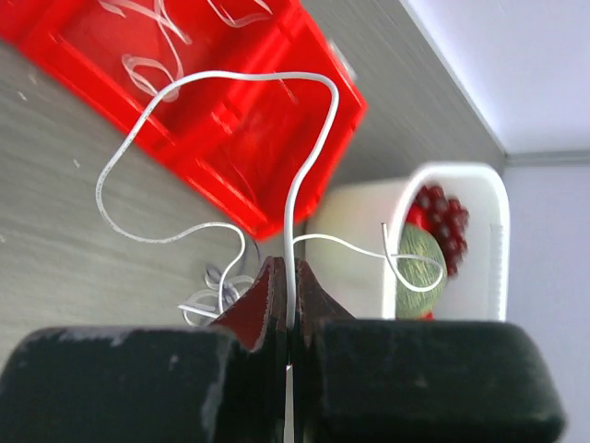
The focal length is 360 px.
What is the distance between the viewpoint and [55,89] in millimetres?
265

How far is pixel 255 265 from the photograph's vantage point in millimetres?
398

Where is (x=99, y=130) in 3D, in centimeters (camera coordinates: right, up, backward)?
(-15.7, 7.4, -28.6)

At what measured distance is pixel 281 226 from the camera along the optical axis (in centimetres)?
34.9

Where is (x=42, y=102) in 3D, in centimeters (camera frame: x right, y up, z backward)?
(-18.4, 8.8, -26.1)

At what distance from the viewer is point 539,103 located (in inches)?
27.34

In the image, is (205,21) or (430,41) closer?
(205,21)

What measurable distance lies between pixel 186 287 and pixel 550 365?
0.734m

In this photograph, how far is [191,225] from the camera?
0.344m

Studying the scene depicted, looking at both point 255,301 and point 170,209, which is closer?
point 255,301

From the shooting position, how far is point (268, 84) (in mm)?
389

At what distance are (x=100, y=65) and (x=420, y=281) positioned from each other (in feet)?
1.213

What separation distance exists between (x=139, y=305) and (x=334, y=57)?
0.289 metres

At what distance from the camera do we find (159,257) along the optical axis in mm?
327

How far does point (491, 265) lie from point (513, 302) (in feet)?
1.199

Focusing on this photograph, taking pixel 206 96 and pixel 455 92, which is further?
pixel 455 92

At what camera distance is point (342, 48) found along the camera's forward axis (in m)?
0.464
